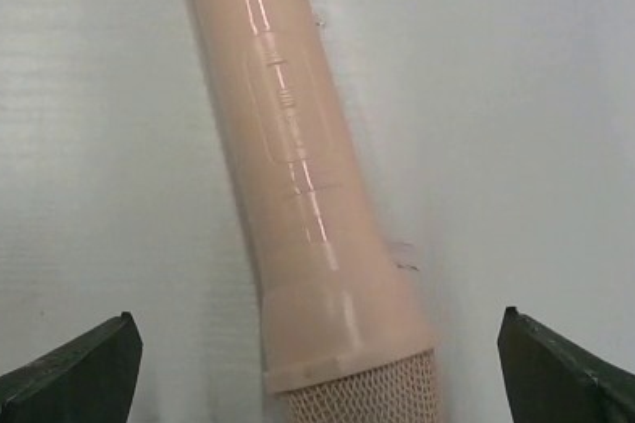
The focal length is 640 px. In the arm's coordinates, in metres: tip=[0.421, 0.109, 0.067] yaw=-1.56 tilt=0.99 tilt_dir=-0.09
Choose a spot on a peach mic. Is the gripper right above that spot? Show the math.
Peach mic: pixel (344, 326)
Spot straight below the gripper: (313, 331)
Error right in the picture ≈ 0.008 m
Error up in the picture ≈ 0.001 m
Picture right, in the arm's axes = (cos(yaw), sin(yaw)) = (cos(-1.56), sin(-1.56)) = (0.011, -1.000)
Picture up, in the arm's axes = (-sin(yaw), cos(yaw)) = (1.000, 0.011)
Move = error right × picture right + error up × picture up = 0.008 × (0.011, -1.000) + 0.001 × (1.000, 0.011) = (0.001, -0.008) m
New position = tip + move = (0.421, 0.109) + (0.001, -0.008) = (0.422, 0.101) m
Length of the move = √(0.001² + (-0.008)²) = 0.008 m
Lined up (within 0.02 m)? 0.008 < 0.02, so yes
